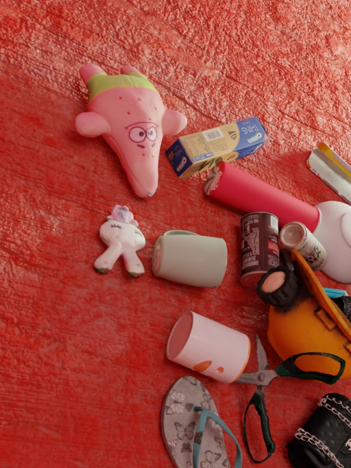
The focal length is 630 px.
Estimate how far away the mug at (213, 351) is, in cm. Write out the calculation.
Edges: (171, 331), (247, 364)
Real size: about 12.7 cm
Size in the image = sqrt((247 - 171)^2 + (364 - 331)^2) = 83 px
Depth = focal length * real size / size in the image = 630 * 12.7 / 83 = 96.4 cm
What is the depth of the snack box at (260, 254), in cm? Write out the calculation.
Edges: (255, 212), (255, 288)
Real size: about 13.5 cm
Size in the image = 288 - 212 = 76 px
Depth = focal length * real size / size in the image = 630 * 13.5 / 76 = 111.9 cm
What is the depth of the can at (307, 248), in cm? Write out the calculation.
Edges: (281, 228), (326, 262)
Real size: about 10.4 cm
Size in the image = sqrt((326 - 281)^2 + (262 - 228)^2) = 56 px
Depth = focal length * real size / size in the image = 630 * 10.4 / 56 = 117.0 cm
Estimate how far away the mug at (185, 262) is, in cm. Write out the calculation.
Edges: (153, 251), (226, 266)
Real size: about 12.2 cm
Size in the image = sqrt((226 - 153)^2 + (266 - 251)^2) = 75 px
Depth = focal length * real size / size in the image = 630 * 12.2 / 75 = 102.5 cm
